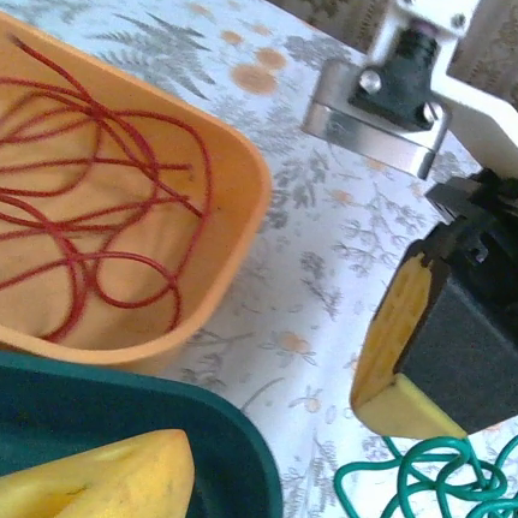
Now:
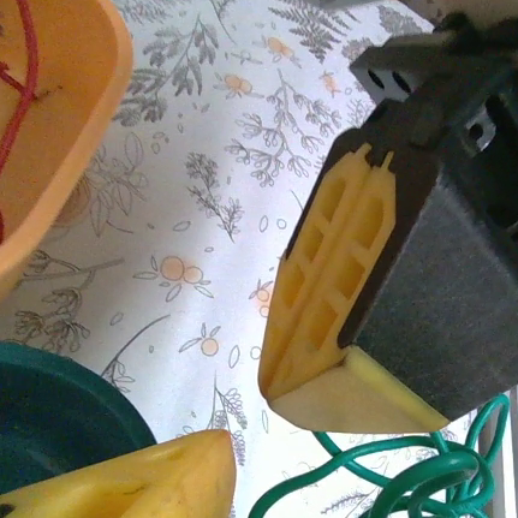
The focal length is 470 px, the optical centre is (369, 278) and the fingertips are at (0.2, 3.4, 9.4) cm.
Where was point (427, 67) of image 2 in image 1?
[458, 209]
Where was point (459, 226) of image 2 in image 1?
[464, 306]
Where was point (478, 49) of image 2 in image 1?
[490, 198]
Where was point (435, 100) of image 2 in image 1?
[455, 232]
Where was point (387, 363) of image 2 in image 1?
[421, 386]
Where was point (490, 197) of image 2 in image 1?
[491, 290]
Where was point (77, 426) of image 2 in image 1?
[214, 453]
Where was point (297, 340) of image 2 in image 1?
[374, 371]
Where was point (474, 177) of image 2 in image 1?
[480, 277]
